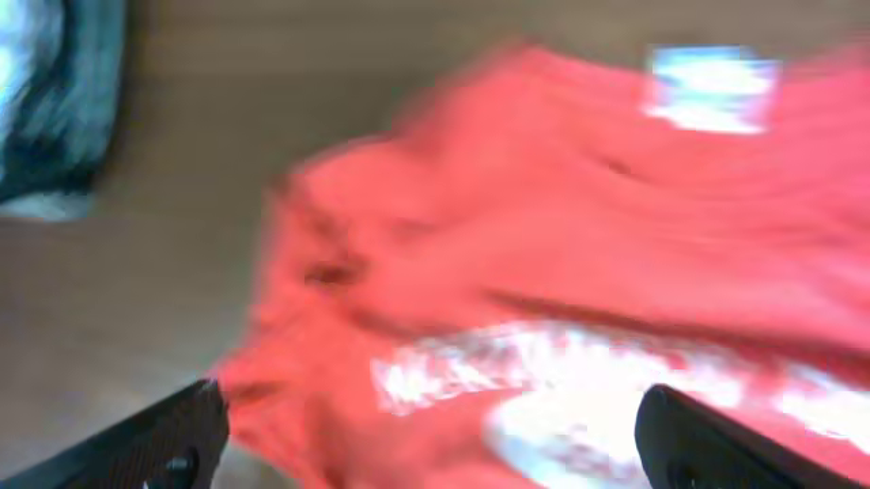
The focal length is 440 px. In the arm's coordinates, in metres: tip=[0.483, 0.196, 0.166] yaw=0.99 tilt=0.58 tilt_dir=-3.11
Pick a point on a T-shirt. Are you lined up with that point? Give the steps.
T-shirt: pixel (545, 272)
Spot straight below the gripper: (536, 314)
Offset right in the image ≈ 0.006 m
Offset up in the image ≈ 0.024 m
Image right, in the arm's axes = (cos(yaw), sin(yaw)) = (cos(0.99), sin(0.99)) = (0.549, 0.836)
Image up, in the arm's axes = (-sin(yaw), cos(yaw)) = (-0.836, 0.549)
Move = offset right × image right + offset up × image up = 0.006 × (0.549, 0.836) + 0.024 × (-0.836, 0.549) = (-0.017, 0.018) m
New position = tip + move = (0.483, 0.196) + (-0.017, 0.018) = (0.466, 0.214) m
Distance to move = √((-0.017)² + 0.018²) = 0.025 m
Lined up (within 0.02 m)? 0.025 ≥ 0.02, so no
